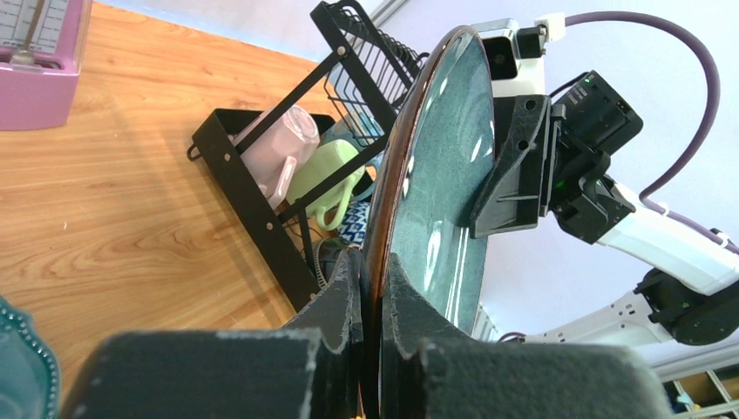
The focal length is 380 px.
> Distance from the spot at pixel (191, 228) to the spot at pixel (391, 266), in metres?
About 0.372 m.
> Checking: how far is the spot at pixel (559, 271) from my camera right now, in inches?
Roughly 34.7 in from the viewpoint.
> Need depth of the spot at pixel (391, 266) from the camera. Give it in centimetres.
Maybe 11.3 cm.
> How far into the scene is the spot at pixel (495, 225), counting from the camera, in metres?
Close to 0.266 m.
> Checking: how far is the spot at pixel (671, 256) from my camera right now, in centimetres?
Roughly 42.4 cm from the viewpoint.
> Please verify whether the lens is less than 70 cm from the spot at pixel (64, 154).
Yes.
